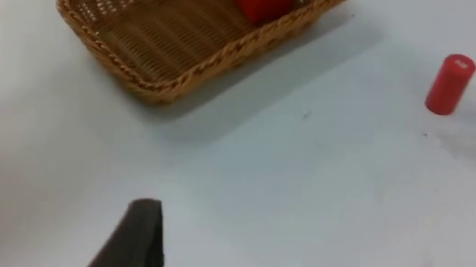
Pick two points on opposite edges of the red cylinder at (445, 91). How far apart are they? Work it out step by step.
Actual size ≈ 6.6 cm
Opposite edges: (435, 113), (464, 55)
Size in pixels = sqrt((464 - 435)^2 + (113 - 55)^2) = 65 px
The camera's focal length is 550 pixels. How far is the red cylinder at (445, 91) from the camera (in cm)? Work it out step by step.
Distance = focal length * actual size / size in pixels = 550 * 6.6 / 65 = 55.8 cm
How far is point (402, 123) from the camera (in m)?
0.554
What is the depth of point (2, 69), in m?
0.606
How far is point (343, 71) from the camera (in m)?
0.604
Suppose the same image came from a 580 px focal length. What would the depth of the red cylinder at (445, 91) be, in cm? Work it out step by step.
Distance = focal length * actual size / size in pixels = 580 * 6.6 / 65 = 58.9 cm
